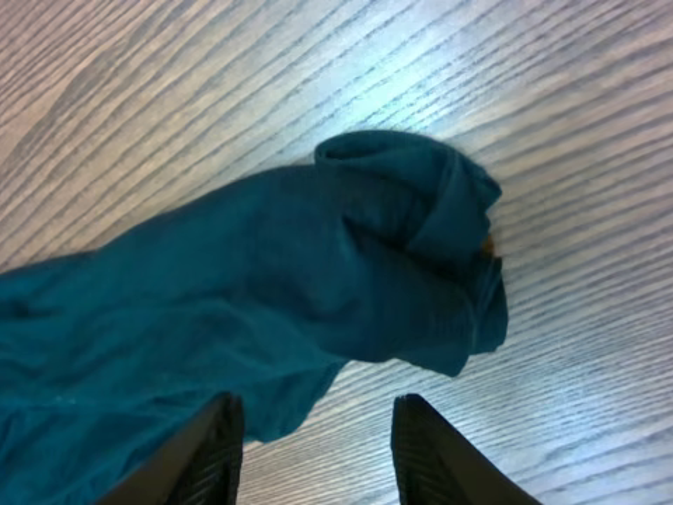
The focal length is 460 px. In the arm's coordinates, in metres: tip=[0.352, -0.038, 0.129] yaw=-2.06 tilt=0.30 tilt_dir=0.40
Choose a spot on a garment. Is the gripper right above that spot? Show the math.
Garment: pixel (321, 267)
Where the gripper would land: (377, 266)
Offset right in the image ≈ -0.027 m
Offset up in the image ≈ -0.004 m
Image right, in the arm's axes = (cos(yaw), sin(yaw)) = (cos(-2.06), sin(-2.06)) = (-0.470, -0.883)
Image up, in the arm's axes = (-sin(yaw), cos(yaw)) = (0.883, -0.470)
Move = offset right × image right + offset up × image up = -0.027 × (-0.470, -0.883) + (-0.004) × (0.883, -0.470) = (0.009, 0.026) m
Goal = tip + move = (0.352, -0.038) + (0.009, 0.026) = (0.361, -0.012) m
Length of the move = √(0.009² + 0.026²) = 0.028 m
Lined up (within 0.02 m)? 0.028 ≥ 0.02, so no
